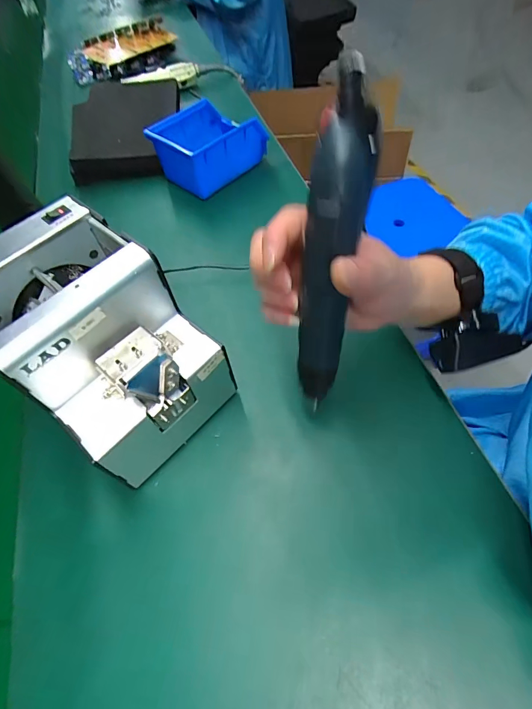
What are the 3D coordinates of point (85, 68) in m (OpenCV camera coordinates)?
(-0.373, -0.589, 0.779)

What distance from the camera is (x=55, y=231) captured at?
0.294 meters

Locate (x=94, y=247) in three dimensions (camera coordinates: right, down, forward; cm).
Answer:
(-14.6, -9.2, 32.3)

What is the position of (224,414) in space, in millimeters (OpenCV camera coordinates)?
(-39, 56, 353)

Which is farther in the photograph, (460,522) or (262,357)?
(262,357)

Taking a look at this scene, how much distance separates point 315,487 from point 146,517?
14.1cm

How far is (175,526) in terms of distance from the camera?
307 millimetres

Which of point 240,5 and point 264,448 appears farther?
point 240,5

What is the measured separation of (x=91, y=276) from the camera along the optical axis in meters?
0.263

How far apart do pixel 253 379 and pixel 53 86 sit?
835 millimetres

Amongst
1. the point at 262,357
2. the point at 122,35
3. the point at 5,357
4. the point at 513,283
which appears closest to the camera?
the point at 5,357

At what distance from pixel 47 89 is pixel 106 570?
3.067 feet

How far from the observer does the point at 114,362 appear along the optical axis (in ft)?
0.893

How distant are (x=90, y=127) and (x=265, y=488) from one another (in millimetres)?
625

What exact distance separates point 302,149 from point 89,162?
0.772 meters

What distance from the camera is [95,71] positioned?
0.782 meters

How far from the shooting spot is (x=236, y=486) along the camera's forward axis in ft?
1.054

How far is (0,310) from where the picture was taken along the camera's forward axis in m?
0.294

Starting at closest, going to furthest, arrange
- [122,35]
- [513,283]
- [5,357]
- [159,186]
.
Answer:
[5,357]
[513,283]
[159,186]
[122,35]

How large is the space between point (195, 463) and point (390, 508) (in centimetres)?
16.5

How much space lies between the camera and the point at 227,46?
1.073m

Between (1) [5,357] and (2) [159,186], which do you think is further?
(2) [159,186]

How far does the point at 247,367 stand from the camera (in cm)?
38.5
